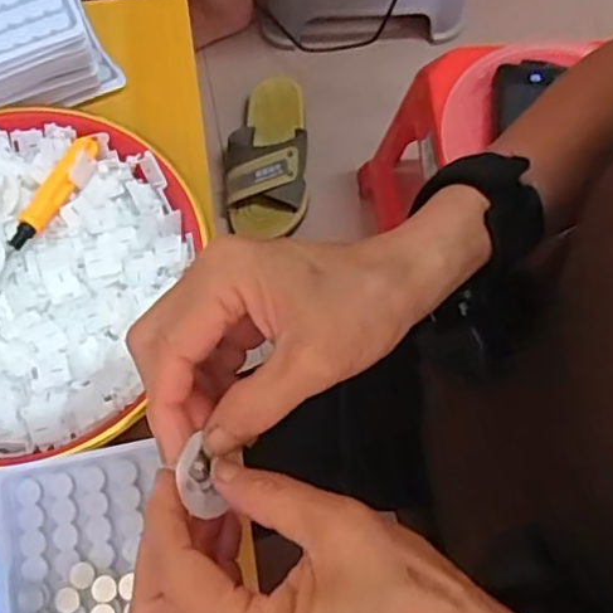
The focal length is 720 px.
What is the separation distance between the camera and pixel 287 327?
0.257 m

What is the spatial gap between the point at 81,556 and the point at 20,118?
0.267m

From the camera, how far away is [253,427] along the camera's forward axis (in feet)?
0.869

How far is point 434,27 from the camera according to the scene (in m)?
1.096

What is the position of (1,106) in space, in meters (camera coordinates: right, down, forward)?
(-0.189, -0.124, 0.431)

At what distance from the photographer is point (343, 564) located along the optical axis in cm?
23.0

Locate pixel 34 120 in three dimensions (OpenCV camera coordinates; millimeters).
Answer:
(-169, -116, 433)

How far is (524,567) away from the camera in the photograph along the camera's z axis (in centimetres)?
29.5

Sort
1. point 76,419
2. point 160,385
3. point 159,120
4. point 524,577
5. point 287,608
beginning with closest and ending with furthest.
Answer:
1. point 287,608
2. point 160,385
3. point 524,577
4. point 76,419
5. point 159,120

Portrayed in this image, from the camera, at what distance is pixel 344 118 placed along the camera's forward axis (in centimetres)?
111.8

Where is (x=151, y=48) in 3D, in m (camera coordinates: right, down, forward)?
(-0.116, -0.193, 0.530)

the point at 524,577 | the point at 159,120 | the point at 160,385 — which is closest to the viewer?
the point at 160,385

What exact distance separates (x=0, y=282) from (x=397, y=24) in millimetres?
850

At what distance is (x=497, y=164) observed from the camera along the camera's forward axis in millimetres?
324

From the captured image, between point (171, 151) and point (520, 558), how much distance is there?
1.337 feet

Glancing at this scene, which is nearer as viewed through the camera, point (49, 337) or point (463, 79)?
point (49, 337)

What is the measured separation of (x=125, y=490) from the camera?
32.9cm

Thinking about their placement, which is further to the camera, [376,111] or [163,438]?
[376,111]

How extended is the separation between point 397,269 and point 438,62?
1.902ft

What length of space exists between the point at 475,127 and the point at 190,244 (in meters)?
0.441

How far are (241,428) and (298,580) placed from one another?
59mm

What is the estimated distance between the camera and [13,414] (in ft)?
1.194

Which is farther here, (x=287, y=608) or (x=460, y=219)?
(x=460, y=219)
